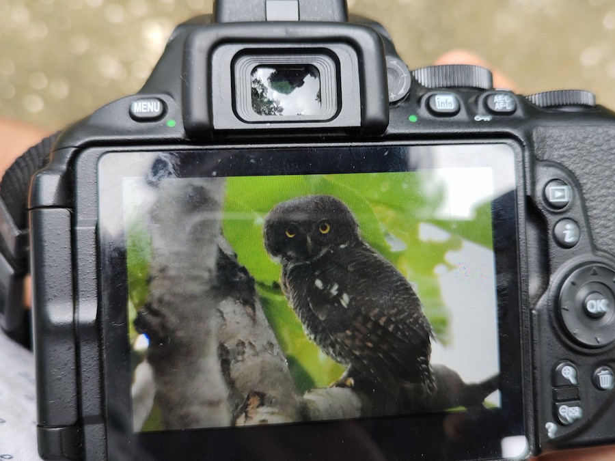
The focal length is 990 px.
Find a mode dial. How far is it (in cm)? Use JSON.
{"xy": [454, 76], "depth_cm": 20.0}
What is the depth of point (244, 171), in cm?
19.3
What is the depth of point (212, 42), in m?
0.189
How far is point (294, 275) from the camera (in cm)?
19.5
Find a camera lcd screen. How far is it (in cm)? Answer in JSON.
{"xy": [311, 301], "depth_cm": 19.5}
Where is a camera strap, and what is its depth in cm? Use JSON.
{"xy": [9, 246], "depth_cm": 21.3}
